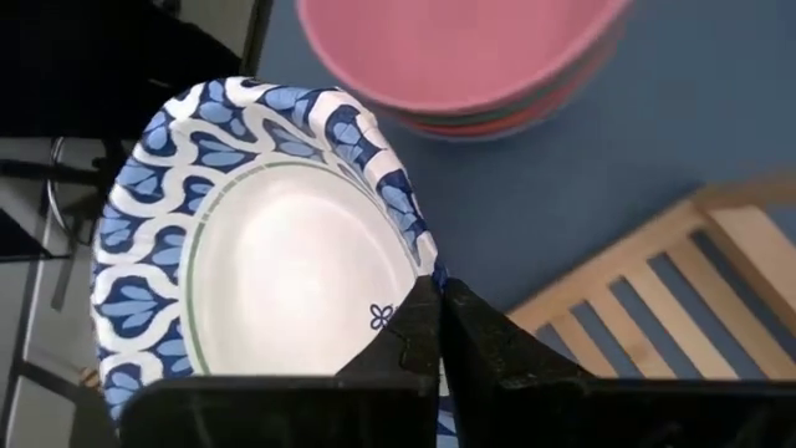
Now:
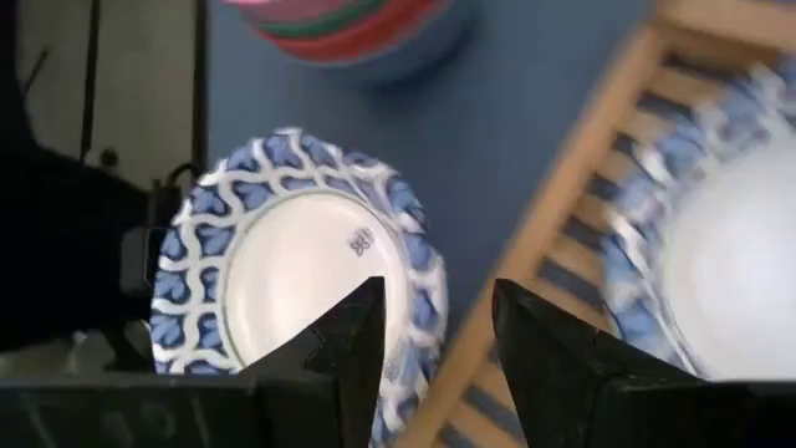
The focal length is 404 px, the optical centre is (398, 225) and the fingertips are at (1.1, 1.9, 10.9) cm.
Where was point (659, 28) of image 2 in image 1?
[697, 208]
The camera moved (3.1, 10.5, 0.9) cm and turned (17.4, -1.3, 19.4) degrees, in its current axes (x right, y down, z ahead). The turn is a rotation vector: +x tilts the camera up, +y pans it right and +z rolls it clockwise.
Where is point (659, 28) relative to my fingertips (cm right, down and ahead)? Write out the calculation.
Match in image 1: (697, 208)
Lens distortion: small
Without the rotation = (697, 208) rotated by (-17.4, 1.3, -19.4) degrees = (708, 228)
Parallax in y = 228 − 28 = 200 px
Pixels from centre = 228 − 225 = 3 px
Depth = (focal length × move down − pixels from centre × move ahead) / parallax = (404 × 10.5 − 3 × 0.9) / 200 = (4242 − 2.7) / 200 = 4239.3 / 200 = 21.2 cm
Right of the camera ≈ 13.9 cm
Down from the camera ≈ -10.5 cm
From the fingertips = (right, down, depth) − fingertips = (13.9, -10.5, 21.2) − (1.1, 1.9, 10.9) = (12.8, -12.4, 10.3) cm
Would closing now pinch that exact spot? no
